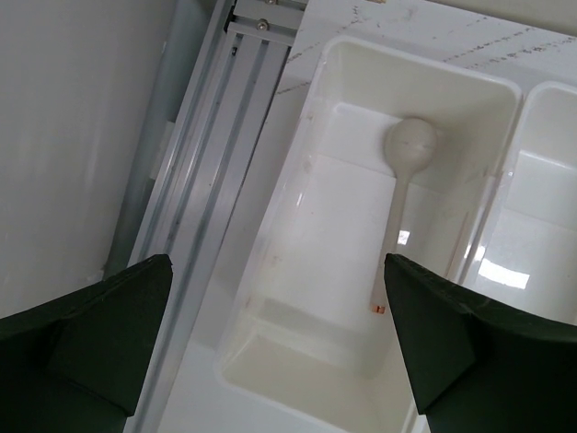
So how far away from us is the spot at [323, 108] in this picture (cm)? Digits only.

31.0

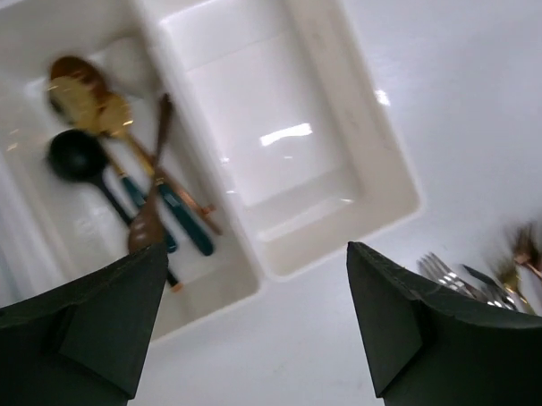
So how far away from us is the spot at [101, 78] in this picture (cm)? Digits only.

31.5

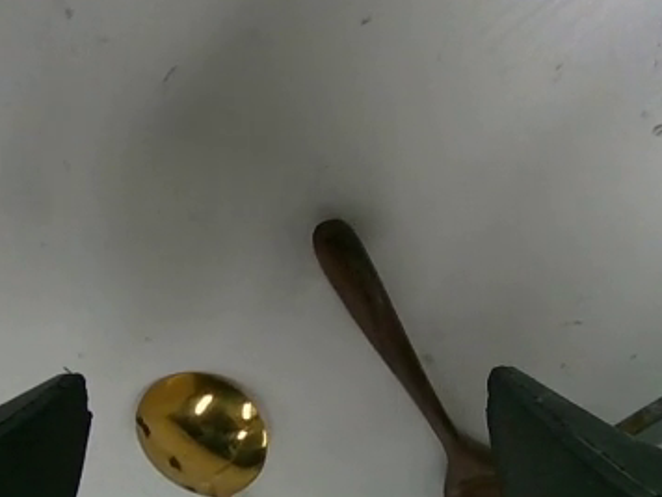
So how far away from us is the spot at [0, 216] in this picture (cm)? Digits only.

17.5

